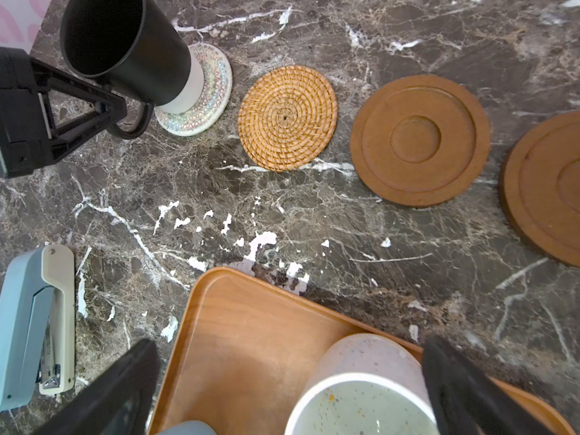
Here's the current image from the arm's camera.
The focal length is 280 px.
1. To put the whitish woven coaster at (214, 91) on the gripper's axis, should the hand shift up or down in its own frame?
up
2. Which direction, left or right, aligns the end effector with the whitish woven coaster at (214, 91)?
left
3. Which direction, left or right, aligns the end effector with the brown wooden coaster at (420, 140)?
right
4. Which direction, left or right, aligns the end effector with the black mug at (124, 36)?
left
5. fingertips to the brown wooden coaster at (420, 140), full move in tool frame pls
right by 4.6 inches, then up by 0.8 inches, then forward by 6.7 inches
